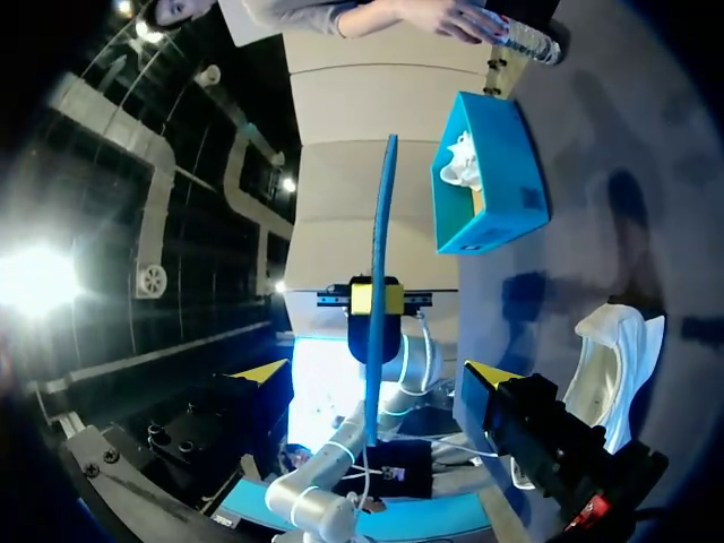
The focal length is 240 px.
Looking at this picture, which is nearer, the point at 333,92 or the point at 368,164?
the point at 333,92

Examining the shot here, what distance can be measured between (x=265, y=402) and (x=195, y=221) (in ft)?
14.358

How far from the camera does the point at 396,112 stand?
1790 mm

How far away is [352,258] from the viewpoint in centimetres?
193.7

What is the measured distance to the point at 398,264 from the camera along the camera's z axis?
6.246 ft

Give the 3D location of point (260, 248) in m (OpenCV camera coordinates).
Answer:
(-2.616, -0.667, 4.828)

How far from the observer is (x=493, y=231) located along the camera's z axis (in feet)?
1.433

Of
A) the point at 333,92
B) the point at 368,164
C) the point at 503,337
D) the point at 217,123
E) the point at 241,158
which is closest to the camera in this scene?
the point at 503,337

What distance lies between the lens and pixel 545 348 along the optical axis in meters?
0.353

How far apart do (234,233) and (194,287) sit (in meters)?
1.367

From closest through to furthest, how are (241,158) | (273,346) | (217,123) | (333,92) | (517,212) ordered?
(517,212) < (333,92) < (217,123) < (241,158) < (273,346)

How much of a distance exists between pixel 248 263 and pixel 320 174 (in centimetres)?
336.1

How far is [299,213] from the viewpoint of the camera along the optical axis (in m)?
2.095

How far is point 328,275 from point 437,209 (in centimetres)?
132.3

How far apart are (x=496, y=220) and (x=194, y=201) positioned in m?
4.291

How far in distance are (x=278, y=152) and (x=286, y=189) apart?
935mm

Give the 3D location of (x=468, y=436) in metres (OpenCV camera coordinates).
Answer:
(0.323, 0.562, 0.668)

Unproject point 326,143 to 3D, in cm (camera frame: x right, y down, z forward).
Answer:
(-52.0, -135.6, 207.7)

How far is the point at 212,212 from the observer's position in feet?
11.057

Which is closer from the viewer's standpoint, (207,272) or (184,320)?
(184,320)

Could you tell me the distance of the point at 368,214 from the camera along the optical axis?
206.3 centimetres

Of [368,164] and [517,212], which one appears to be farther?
[368,164]

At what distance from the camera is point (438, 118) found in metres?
1.822
